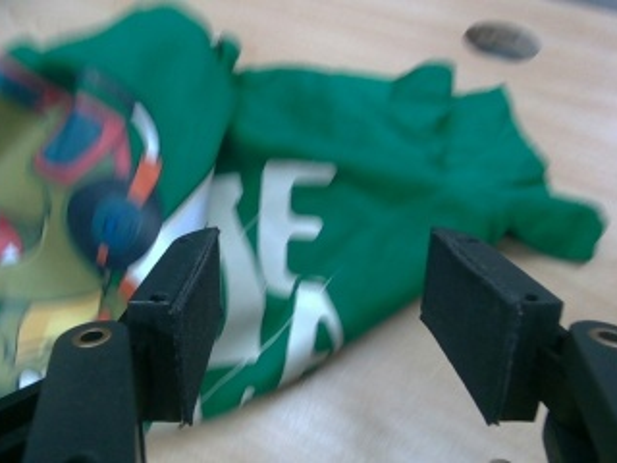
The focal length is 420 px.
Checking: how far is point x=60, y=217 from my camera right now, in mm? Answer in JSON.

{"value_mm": 155}

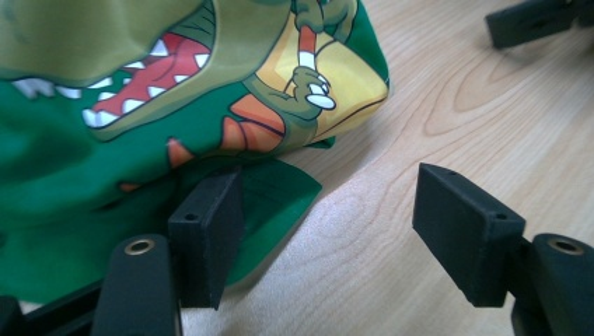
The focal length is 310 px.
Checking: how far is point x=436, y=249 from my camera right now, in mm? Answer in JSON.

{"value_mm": 87}

